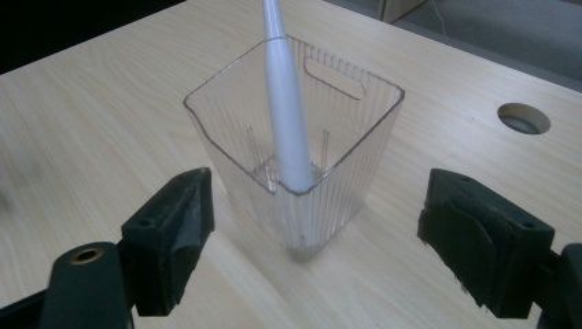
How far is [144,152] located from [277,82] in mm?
182

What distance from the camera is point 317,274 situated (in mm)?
224

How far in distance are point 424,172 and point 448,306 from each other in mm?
118

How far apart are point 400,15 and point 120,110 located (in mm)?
1720

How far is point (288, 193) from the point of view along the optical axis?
14.7cm

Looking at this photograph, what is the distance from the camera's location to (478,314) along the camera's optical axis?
20.3 cm

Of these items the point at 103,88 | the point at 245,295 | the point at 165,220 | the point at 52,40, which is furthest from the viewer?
the point at 52,40

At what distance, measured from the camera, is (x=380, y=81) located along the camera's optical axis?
7.03 inches

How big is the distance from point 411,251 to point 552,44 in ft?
5.962

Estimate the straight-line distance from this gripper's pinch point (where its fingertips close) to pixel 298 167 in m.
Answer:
0.098

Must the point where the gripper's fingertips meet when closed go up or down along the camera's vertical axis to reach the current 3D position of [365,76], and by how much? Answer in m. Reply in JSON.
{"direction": "up", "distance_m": 0.061}

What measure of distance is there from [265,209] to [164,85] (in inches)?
10.52

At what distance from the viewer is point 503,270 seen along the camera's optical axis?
67 millimetres

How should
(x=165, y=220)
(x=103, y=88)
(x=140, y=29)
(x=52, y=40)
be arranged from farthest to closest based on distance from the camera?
(x=52, y=40) > (x=140, y=29) > (x=103, y=88) > (x=165, y=220)

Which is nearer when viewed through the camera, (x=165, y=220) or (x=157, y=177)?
(x=165, y=220)

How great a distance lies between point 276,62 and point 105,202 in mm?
204

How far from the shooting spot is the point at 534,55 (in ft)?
4.600

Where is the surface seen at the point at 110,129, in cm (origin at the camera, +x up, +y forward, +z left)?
(3.9, 33.3, 20.2)

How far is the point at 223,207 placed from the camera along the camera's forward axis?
0.264 meters

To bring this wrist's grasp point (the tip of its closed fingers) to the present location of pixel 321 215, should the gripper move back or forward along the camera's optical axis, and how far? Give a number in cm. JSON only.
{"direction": "forward", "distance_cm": 7.1}

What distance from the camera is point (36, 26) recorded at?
1.660 feet

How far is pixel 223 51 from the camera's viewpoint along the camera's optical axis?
426 millimetres

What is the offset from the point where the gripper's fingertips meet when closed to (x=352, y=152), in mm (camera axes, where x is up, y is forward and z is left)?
(12, 41, -23)

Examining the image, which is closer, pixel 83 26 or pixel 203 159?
pixel 203 159

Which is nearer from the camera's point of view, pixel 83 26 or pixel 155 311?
pixel 155 311

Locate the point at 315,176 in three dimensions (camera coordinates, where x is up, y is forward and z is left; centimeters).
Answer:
(-1.1, 28.0, -2.3)

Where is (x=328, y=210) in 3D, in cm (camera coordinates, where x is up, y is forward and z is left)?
(-2.9, 18.7, -2.4)
